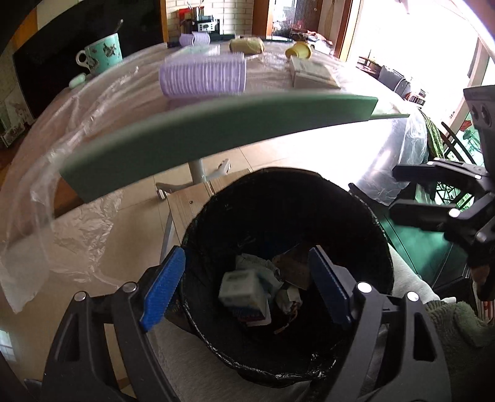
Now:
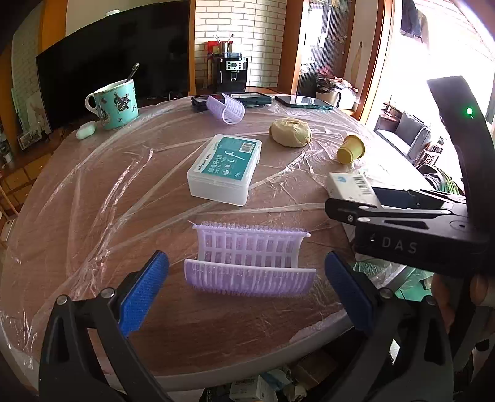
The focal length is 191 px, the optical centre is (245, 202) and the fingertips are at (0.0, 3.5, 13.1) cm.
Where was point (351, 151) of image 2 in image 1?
[297, 51]
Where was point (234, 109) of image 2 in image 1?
[201, 39]
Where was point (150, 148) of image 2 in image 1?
[136, 67]
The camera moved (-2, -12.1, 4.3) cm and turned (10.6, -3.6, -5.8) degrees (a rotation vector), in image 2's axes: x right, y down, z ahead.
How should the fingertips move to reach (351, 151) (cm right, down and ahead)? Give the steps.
Same point in image 1: (297, 51)
Lens distortion: too large to triangulate
Estimated depth ~ 21.6 cm
Right of the camera ~ 13.9 cm
Down from the camera ~ -6.7 cm
From the fingertips = (right, down, depth) - fingertips = (13.9, -6.7, 21.6) - (0.0, 3.5, 13.1) = (13.9, -10.2, 8.5) cm
Between the fingers? no
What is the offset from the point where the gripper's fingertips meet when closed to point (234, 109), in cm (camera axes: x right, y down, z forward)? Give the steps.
Same point in image 1: (201, 39)
Lens distortion: too large to triangulate
Estimated depth ~ 26.9 cm
Right of the camera ~ -1.7 cm
Down from the camera ~ -14.4 cm
From the fingertips = (right, down, depth) - fingertips = (-1.7, -14.4, 26.9) - (0.0, 3.5, 13.1) = (-1.7, -17.9, 13.8) cm
Between the fingers? no
